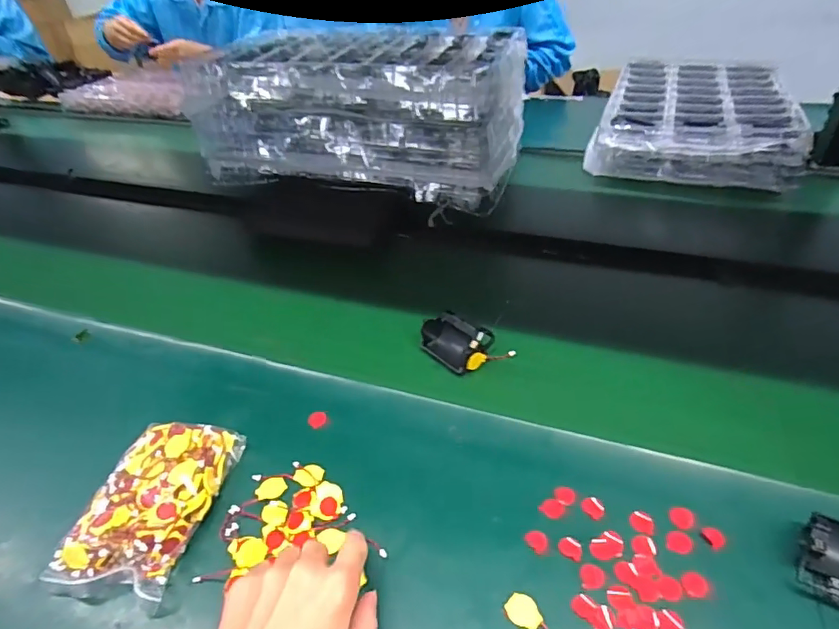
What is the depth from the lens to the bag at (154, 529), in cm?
42.3
